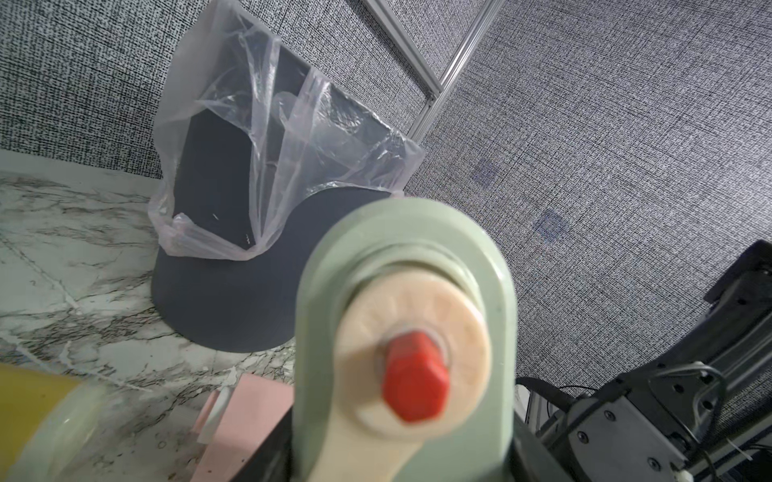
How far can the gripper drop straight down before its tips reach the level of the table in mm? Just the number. 205
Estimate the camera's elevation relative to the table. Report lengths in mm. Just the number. 274
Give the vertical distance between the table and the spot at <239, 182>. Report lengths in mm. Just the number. 177
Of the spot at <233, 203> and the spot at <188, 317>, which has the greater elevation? spot at <233, 203>
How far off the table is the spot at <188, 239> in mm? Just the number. 110
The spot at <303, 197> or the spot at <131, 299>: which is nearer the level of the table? spot at <131, 299>
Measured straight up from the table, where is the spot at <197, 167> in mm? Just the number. 163
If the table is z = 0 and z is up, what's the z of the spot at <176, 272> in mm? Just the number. 62
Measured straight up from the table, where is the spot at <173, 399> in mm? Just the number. 0
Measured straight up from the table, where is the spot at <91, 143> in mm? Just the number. 16
